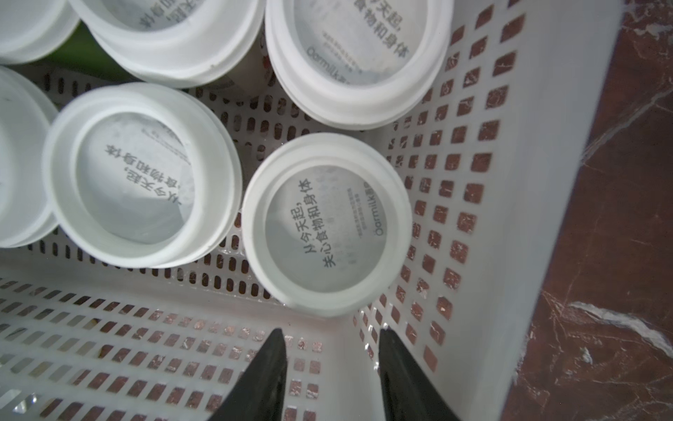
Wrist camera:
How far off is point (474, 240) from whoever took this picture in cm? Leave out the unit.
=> 8.3
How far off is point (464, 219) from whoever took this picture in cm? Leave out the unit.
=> 8.8
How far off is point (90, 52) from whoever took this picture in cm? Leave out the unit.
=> 11.3
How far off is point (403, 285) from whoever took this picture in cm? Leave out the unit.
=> 11.8
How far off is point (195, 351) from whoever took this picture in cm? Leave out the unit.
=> 14.9
